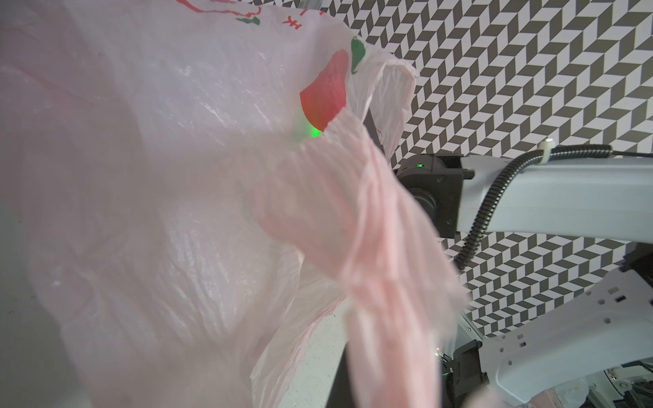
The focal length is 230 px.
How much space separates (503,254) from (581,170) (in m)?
0.464

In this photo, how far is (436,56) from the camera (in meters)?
0.483

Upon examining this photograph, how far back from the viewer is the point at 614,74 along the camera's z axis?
38.1 cm

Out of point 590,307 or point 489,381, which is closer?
point 590,307

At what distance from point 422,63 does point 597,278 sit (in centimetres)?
57.9

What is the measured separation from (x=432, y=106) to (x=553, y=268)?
1.452ft

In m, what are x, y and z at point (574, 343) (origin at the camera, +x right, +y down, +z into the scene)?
(0.252, 0.127, 0.251)

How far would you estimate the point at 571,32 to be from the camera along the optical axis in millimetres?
387

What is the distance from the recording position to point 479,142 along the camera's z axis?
50.2 centimetres

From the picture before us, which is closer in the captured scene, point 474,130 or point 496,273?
point 474,130

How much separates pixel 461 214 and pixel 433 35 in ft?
1.496

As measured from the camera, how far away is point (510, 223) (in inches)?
7.35

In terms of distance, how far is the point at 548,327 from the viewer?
28.2cm

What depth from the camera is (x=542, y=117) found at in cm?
44.2

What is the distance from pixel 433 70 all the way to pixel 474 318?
0.611 m

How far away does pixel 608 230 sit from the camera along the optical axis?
0.570ft

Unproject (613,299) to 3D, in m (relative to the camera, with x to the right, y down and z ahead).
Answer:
(0.282, 0.077, 0.240)

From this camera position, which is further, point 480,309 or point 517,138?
point 480,309

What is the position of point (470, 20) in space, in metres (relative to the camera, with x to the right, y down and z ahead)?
(0.236, -0.360, 0.440)

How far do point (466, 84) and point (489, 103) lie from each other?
0.196ft

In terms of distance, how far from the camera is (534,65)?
42.2 cm

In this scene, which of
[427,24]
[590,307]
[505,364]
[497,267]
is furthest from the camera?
[497,267]

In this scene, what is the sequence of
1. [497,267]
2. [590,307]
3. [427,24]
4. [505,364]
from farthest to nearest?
[497,267] > [427,24] > [505,364] > [590,307]
